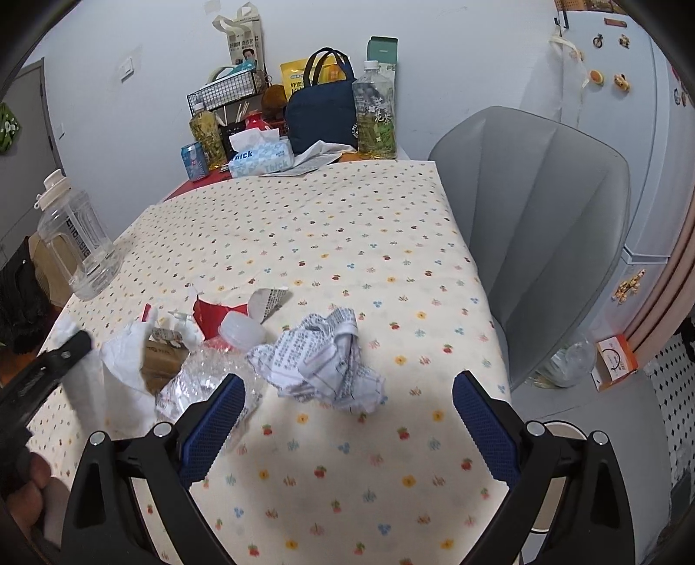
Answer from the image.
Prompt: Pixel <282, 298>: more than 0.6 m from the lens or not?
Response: no

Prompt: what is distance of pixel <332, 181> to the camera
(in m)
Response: 0.45 m

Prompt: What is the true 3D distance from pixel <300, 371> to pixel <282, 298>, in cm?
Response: 11 cm

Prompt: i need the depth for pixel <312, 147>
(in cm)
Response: 55 cm

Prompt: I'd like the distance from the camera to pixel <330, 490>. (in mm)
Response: 129 mm

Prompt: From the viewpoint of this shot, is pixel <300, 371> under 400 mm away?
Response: yes

